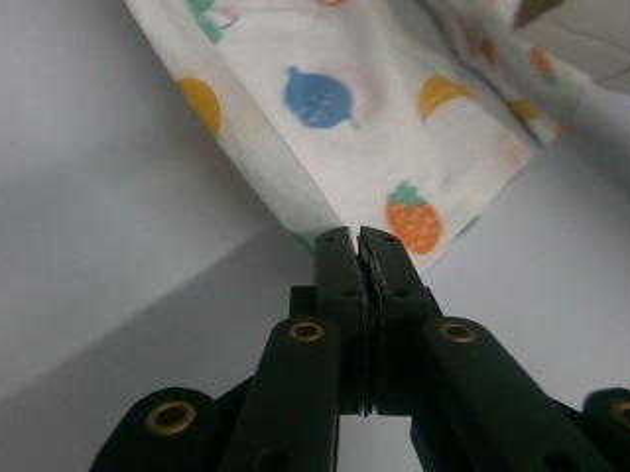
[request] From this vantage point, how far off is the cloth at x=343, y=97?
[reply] Roughly 17.2 cm from the viewpoint.
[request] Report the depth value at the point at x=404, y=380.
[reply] Estimated at 8.1 cm.
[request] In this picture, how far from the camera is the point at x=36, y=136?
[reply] 11.9 cm or so.
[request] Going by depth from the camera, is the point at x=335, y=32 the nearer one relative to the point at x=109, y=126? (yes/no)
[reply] No.
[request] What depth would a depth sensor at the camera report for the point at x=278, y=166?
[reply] 11.4 cm from the camera.
